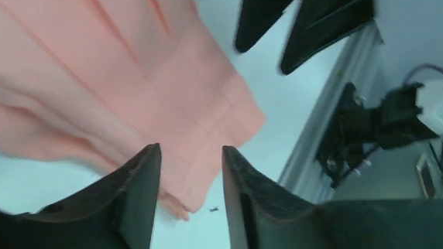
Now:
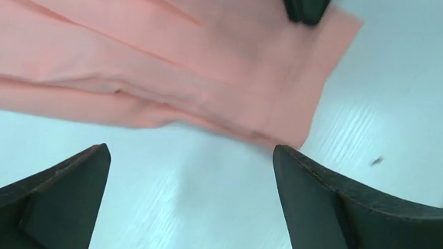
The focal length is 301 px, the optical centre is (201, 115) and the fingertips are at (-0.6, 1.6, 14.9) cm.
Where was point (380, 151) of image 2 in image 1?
[216, 203]
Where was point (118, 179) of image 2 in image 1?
out of view
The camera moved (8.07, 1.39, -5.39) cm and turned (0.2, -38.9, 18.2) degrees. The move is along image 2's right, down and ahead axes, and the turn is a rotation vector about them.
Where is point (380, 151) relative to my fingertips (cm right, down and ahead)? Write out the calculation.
Same point in image 1: (216, 203)
Lens distortion: small
Corrected for the turn = (216, 203) rotated by (-0.2, 38.9, -18.2) degrees = (510, 184)
Disparity in x = 510 − 380 = 130 px
Pixels from centre = 510 − 201 = 309 px
Depth = (focal length × move right − pixels from centre × move ahead) ÷ disparity = (301 × 8.07 − 309 × (-5.39)) ÷ 130 = (2429.07 − (-1665.51)) ÷ 130 = 4094.58 ÷ 130 = 31.5 cm
Right of the camera ≈ 19.0 cm
Down from the camera ≈ 3.8 cm
Offset = (right, down, depth) − fingertips = (19.0, 3.8, 31.5) − (-0.6, 1.6, 14.9) = (19.6, 2.2, 16.6) cm
Would the fingertips close on that exact spot? no
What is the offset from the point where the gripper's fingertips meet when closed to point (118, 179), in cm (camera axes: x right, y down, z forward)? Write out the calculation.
Same point in image 1: out of view, so can't triangulate
Estimated depth ≈ 31.0 cm
Right of the camera = (x − centre x) × depth ÷ focal length = (118 − 201) × 31.0 ÷ 301 = -8.5 cm
Down from the camera = (y − centre y) × depth ÷ focal length = (179 − 115) × 31.0 ÷ 301 = 6.6 cm
Offset = (right, down, depth) − fingertips = (-8.5, 6.6, 31.0) − (-0.6, 1.6, 14.9) = (-7.9, 5.0, 16.1) cm
Would the fingertips close on that exact spot? no
